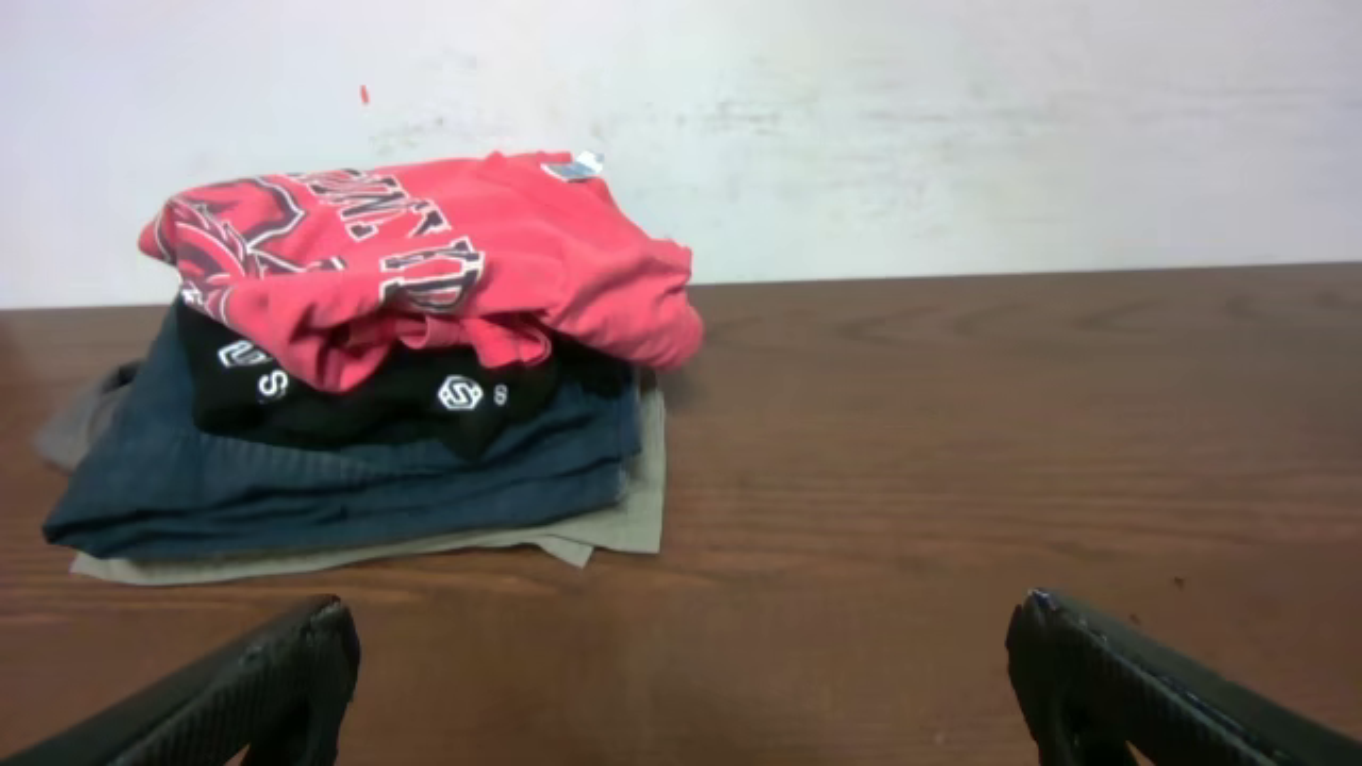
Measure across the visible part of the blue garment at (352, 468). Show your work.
Real size ≈ 20.9 cm
Edges: (109, 429), (592, 508)
Size in the image = √((592 − 109)² + (508 − 429)²) = 489 px
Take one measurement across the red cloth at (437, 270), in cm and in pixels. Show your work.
Real size ≈ 24.6 cm
Edges: (183, 289), (688, 253)
Size in the image = √((688 − 183)² + (289 − 253)²) = 506 px
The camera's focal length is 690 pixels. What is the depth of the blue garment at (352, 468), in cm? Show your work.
Distance = focal length × real size ÷ size in the image = 690 × 20.9 ÷ 489 = 29.5 cm
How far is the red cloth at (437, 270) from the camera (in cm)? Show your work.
Distance = focal length × real size ÷ size in the image = 690 × 24.6 ÷ 506 = 33.5 cm
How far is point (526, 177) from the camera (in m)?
0.42
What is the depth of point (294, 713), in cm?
8.1
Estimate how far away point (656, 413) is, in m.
0.42
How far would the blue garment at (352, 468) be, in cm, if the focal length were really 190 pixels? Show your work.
Distance = focal length × real size ÷ size in the image = 190 × 20.9 ÷ 489 = 8.1 cm
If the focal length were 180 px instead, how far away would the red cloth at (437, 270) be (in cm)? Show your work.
Distance = focal length × real size ÷ size in the image = 180 × 24.6 ÷ 506 = 8.8 cm
